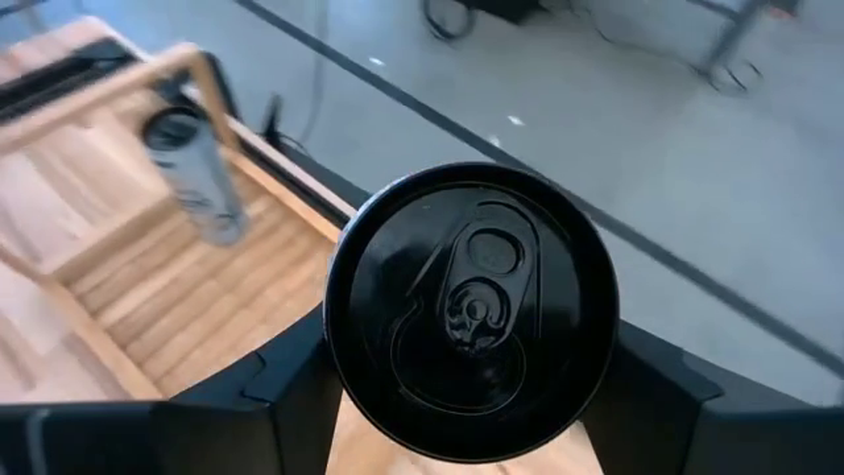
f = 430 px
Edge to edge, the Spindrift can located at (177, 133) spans five centimetres.
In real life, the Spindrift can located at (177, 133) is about sixteen centimetres long.
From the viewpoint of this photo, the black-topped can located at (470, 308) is nine centimetres away.
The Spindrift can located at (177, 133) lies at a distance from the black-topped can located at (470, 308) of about thirty-eight centimetres.
